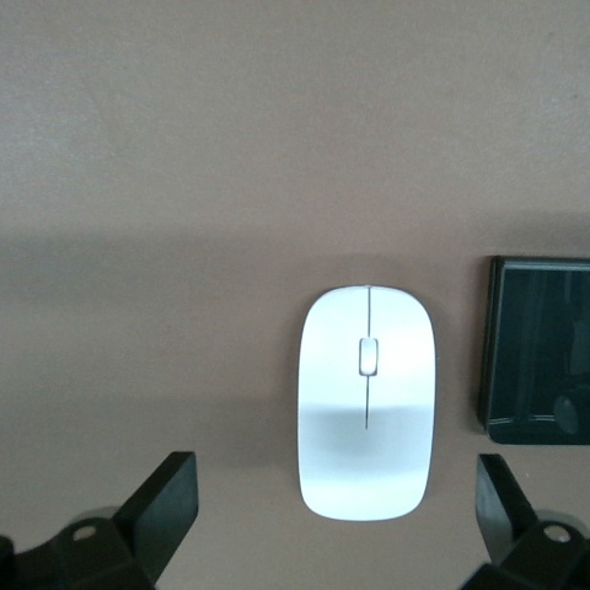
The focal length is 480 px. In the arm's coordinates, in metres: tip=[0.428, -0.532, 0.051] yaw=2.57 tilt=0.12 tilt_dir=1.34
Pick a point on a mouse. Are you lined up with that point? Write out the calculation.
Mouse: pixel (366, 402)
Where the gripper would land: (338, 433)
Offset right in the picture ≈ 0.012 m
Offset up in the picture ≈ 0.014 m
Picture right, in the arm's axes = (cos(yaw), sin(yaw)) = (cos(2.57), sin(2.57)) = (-0.841, 0.541)
Picture up, in the arm's axes = (-sin(yaw), cos(yaw)) = (-0.541, -0.841)
Move = offset right × picture right + offset up × picture up = 0.012 × (-0.841, 0.541) + 0.014 × (-0.541, -0.841) = (-0.018, -0.005) m
Goal = tip + move = (0.428, -0.532) + (-0.018, -0.005) = (0.410, -0.537) m
Distance to move = √((-0.018)² + (-0.005)²) = 0.019 m
Lined up (within 0.02 m)? 0.019 < 0.02, so yes
